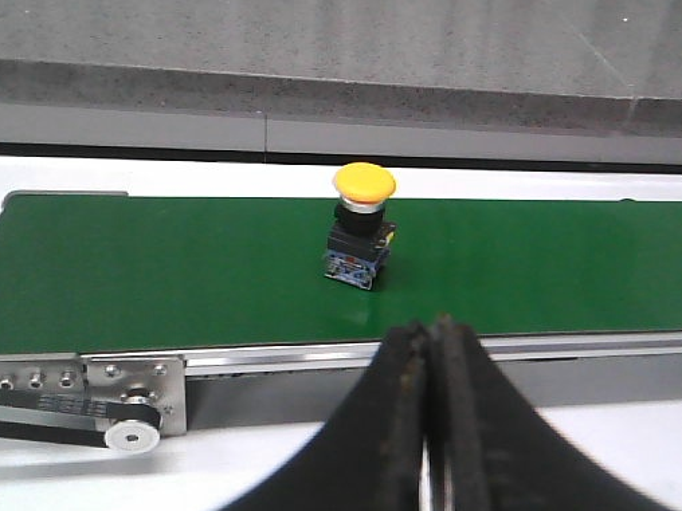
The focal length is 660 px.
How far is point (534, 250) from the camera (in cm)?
48.5
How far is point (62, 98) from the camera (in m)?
0.59
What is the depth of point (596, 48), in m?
0.79
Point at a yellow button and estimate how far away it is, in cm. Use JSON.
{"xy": [364, 183], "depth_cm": 39.4}
